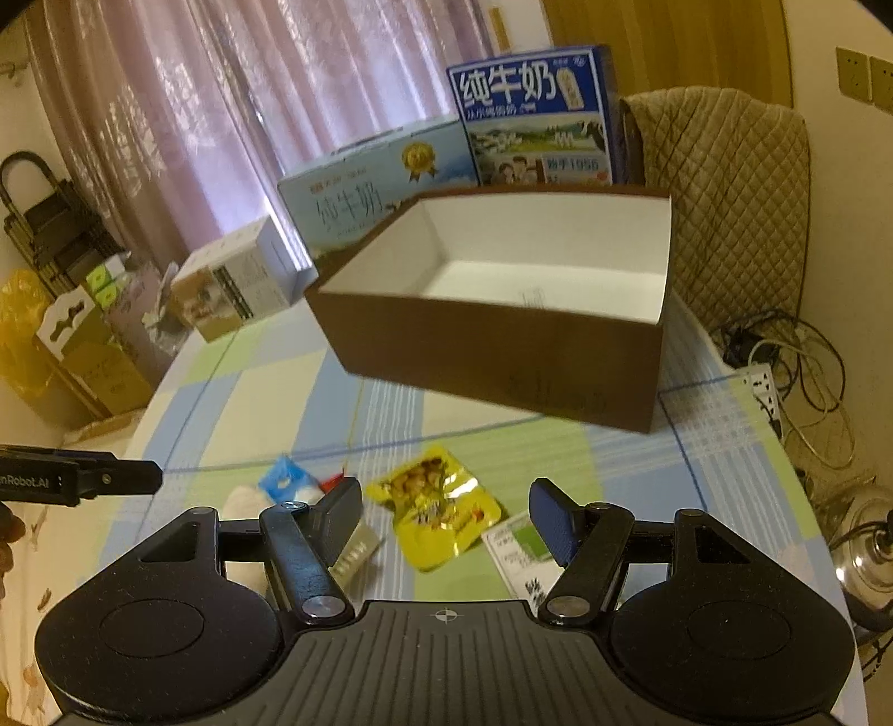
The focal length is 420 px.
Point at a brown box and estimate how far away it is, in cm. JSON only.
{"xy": [426, 283], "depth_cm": 58.2}
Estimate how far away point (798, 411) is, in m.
0.60
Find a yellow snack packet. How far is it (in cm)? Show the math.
Location: (441, 507)
Edge pixels: (395, 530), (477, 480)
Apparent size = sqrt((477 - 395)**2 + (530 - 480)**2) = 96 px
Physical size ~ 7.6 cm
Depth = focal length * physical size / apparent size = 420 * 7.6 / 96 = 33.2 cm
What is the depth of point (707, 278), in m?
0.67
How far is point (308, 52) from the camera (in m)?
1.04
